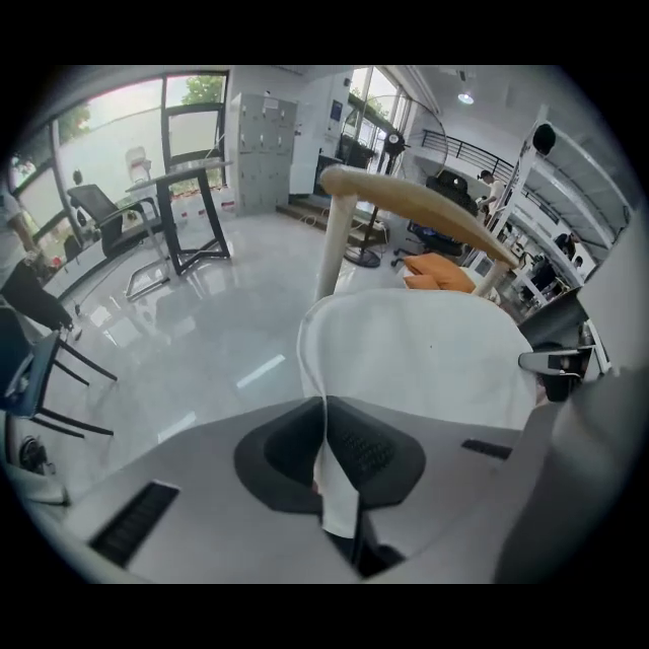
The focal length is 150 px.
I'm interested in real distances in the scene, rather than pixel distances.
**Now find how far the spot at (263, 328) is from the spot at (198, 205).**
~230 centimetres

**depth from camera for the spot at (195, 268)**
Somewhere near 111 centimetres.

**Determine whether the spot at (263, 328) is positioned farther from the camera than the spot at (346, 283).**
No.

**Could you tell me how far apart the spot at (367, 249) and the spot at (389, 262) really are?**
The distance is about 35 centimetres.

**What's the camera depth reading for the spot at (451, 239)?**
Around 122 centimetres.

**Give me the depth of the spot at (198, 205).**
151 centimetres, roughly.

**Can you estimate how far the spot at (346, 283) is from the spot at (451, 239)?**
Somewhere around 127 centimetres.

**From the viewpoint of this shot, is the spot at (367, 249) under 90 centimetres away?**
No.

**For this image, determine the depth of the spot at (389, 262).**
That's 163 centimetres.

